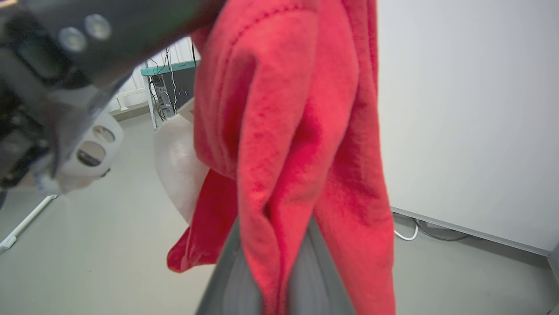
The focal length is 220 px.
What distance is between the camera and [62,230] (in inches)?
33.51

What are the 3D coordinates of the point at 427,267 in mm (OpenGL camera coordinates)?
(429, -315, -591)

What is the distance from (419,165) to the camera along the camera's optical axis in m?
0.598

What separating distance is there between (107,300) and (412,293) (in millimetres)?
834

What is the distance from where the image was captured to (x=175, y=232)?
78.3 centimetres

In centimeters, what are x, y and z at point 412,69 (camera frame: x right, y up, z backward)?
(33.0, 21.5, -51.0)

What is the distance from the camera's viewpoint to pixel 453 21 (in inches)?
16.83

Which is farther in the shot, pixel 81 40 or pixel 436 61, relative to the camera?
pixel 436 61

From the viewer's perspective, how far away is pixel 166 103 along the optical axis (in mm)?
1771

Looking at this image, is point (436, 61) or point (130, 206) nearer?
point (436, 61)

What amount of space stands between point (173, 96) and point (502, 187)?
1961 mm

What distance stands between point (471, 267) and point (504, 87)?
488 millimetres

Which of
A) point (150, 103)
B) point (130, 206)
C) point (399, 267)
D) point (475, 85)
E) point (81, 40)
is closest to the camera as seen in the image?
point (81, 40)

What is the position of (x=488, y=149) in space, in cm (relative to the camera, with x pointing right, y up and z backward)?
(50.5, 2.0, -48.8)

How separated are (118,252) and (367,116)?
93.7cm

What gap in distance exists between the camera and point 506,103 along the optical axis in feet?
1.424

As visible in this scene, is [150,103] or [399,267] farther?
[150,103]

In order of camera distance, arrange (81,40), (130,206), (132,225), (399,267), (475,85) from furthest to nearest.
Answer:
(130,206) → (132,225) → (399,267) → (475,85) → (81,40)

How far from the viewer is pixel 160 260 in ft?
2.238

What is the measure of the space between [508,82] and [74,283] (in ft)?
4.151

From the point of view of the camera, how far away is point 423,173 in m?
0.600

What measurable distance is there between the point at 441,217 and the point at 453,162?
0.615 ft

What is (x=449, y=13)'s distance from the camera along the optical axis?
42.7 centimetres
